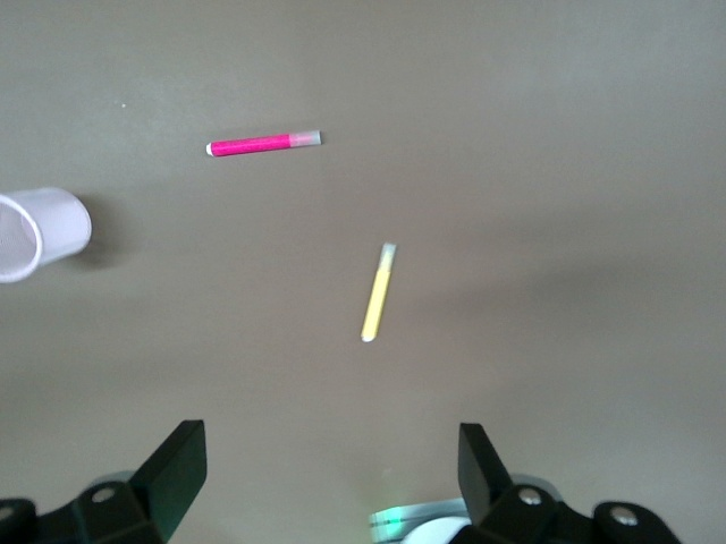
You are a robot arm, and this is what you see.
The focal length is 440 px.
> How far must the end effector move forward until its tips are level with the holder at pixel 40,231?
294 mm
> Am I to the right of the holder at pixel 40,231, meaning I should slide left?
Yes
